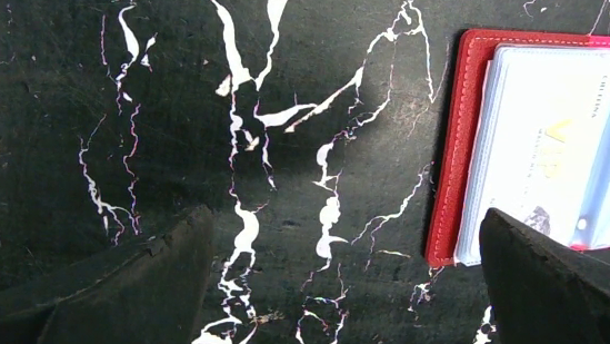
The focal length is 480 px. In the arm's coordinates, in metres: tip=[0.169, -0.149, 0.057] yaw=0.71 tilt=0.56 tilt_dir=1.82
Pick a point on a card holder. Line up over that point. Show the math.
Card holder: at (451, 155)
Spot straight below the gripper: (316, 165)
Gap right in the image ≈ 0.054 m
Gap up in the image ≈ 0.001 m
Image right, in the arm's axes = (cos(yaw), sin(yaw)) = (cos(0.71), sin(0.71)) = (0.758, 0.652)
Image up, in the arm's axes = (-sin(yaw), cos(yaw)) = (-0.652, 0.758)
Move = gap right · image right + gap up · image up = 0.054 · (0.758, 0.652) + 0.001 · (-0.652, 0.758) = (0.040, 0.036) m
Target = tip + move = (0.169, -0.149) + (0.040, 0.036) = (0.209, -0.113) m
Length of the move = √(0.040² + 0.036²) = 0.054 m
Lined up before moving (within 0.02 m)? 0.054 ≥ 0.02, so no
